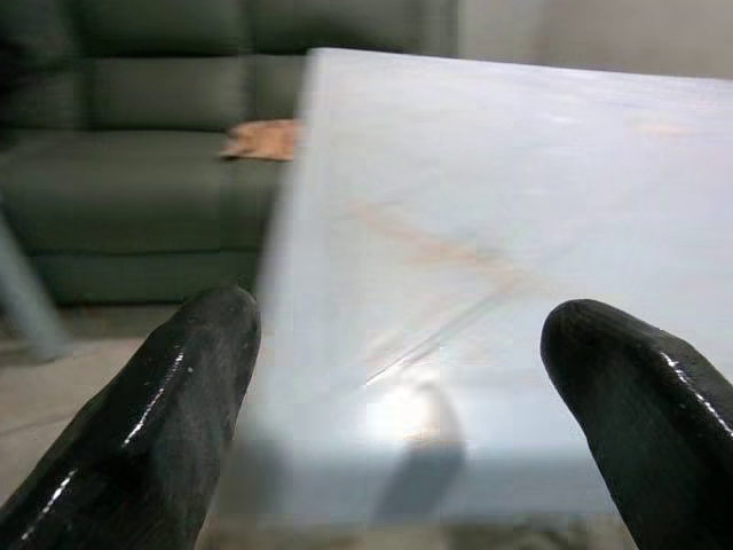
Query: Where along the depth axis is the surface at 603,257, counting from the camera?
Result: 25.4 centimeters
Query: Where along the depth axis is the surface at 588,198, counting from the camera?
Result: 32.2 centimeters
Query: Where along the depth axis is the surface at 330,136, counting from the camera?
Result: 39.8 centimeters
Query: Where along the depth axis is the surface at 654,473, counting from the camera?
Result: 6.8 centimeters
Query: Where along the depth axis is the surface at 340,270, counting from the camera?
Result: 22.8 centimeters
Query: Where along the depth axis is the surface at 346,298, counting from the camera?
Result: 20.9 centimeters
